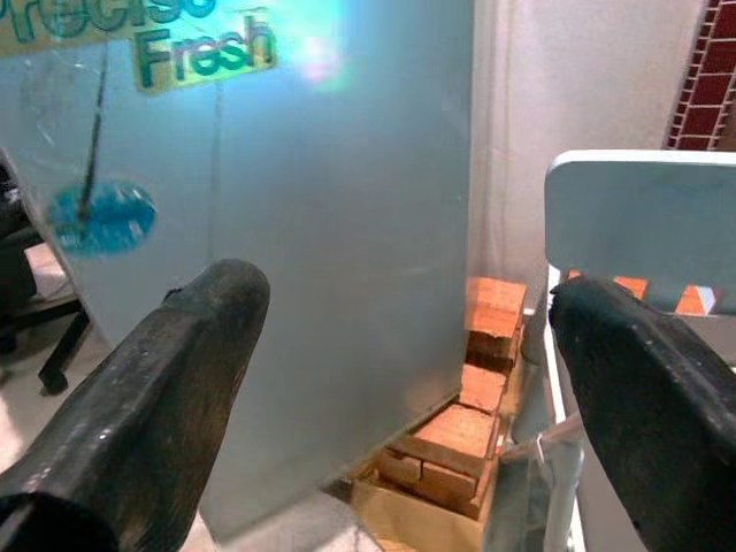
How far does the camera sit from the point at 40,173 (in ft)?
1.021

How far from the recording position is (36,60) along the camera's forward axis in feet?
0.941

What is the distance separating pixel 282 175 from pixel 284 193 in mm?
17

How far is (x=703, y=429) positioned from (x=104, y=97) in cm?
36.4

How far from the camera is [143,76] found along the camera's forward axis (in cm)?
32.0

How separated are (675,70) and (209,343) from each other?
36.59 inches

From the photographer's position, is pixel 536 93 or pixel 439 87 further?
pixel 536 93

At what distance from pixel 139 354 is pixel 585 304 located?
3.11 inches

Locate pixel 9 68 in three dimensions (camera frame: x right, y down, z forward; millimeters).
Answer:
(-219, -124, 283)

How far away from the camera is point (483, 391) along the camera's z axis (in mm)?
801

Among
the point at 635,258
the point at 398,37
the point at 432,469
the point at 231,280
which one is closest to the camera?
the point at 231,280

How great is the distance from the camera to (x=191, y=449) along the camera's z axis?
0.224 ft

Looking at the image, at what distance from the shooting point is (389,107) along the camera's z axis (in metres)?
0.449

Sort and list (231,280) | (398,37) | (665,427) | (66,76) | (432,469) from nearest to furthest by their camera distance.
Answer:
(665,427) → (231,280) → (66,76) → (398,37) → (432,469)

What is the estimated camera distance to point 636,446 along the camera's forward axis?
0.239 ft

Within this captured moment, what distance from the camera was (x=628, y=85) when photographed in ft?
2.577

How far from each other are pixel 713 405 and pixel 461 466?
746mm

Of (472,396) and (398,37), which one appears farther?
(472,396)

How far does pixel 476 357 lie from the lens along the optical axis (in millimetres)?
930

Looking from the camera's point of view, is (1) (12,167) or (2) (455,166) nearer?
(1) (12,167)

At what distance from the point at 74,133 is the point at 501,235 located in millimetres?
865

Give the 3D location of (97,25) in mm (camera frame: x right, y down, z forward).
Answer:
(-173, -157, 296)

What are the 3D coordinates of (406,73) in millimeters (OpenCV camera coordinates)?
(41, -190, 444)
